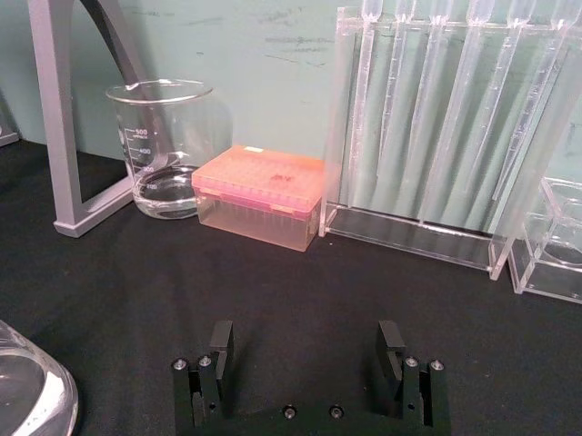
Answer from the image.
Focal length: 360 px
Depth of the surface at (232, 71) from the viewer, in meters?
0.363 m
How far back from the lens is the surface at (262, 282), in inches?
11.2 in
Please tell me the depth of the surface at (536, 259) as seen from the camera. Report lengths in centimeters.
25.9 cm
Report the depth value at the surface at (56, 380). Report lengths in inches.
6.8 in
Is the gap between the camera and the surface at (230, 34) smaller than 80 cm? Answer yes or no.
Yes
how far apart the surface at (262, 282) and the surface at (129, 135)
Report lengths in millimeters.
173 mm
